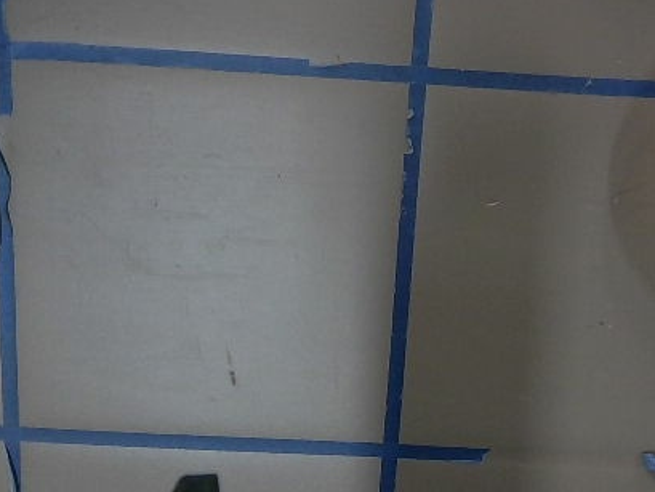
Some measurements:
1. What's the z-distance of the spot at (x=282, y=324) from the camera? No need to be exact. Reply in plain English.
It's about 18 inches away.
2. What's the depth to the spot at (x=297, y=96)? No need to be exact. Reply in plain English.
The spot at (x=297, y=96) sits about 17 inches away.
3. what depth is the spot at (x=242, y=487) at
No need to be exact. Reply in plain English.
About 19 inches.
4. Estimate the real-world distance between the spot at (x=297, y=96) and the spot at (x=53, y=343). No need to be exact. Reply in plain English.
About 8 inches.
